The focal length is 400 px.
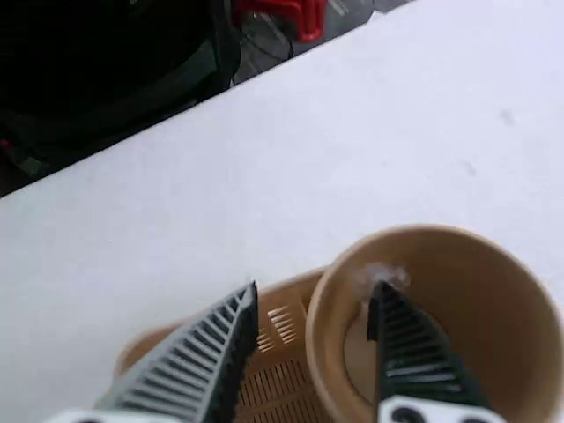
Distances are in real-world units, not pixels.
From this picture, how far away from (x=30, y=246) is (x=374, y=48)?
33.2 cm

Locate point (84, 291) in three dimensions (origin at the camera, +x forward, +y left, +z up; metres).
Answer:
(0.312, 0.155, -0.061)

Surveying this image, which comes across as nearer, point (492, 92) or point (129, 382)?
point (129, 382)

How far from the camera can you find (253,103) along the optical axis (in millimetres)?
337

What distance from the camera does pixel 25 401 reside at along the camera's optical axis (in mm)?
289

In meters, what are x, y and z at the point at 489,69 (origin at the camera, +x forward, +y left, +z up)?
(0.322, -0.167, 0.116)

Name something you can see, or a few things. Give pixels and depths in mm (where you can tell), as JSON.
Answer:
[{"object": "cup", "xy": [467, 291]}, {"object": "basket", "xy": [282, 374], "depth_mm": 261}, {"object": "counter", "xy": [264, 176], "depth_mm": 318}]

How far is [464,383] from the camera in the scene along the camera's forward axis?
83mm

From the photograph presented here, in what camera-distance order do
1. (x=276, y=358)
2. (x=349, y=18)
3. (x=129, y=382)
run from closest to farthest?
(x=129, y=382), (x=276, y=358), (x=349, y=18)

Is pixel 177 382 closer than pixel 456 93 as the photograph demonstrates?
Yes

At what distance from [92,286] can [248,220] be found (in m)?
0.132

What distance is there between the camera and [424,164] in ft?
1.007

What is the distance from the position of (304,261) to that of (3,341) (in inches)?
9.51

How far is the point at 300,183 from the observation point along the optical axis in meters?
0.313

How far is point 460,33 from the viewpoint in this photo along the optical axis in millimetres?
333

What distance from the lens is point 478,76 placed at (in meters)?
0.321

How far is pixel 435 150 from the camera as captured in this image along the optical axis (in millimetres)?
309

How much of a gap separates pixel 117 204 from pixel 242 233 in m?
0.111
